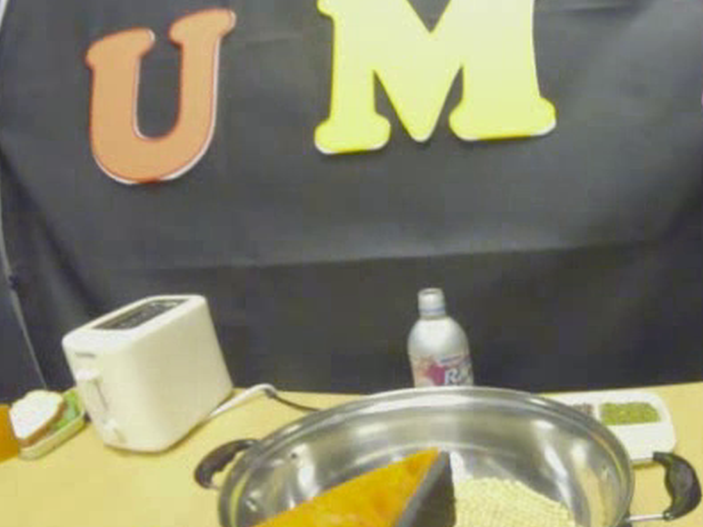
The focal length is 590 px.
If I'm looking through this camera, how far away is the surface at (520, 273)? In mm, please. 790 millimetres
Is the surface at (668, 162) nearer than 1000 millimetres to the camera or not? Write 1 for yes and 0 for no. 1
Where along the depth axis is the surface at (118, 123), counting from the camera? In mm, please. 983 millimetres
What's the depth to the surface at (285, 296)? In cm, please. 92.8 centimetres
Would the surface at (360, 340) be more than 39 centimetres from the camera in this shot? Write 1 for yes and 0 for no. 1
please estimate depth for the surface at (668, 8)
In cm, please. 65.1 centimetres
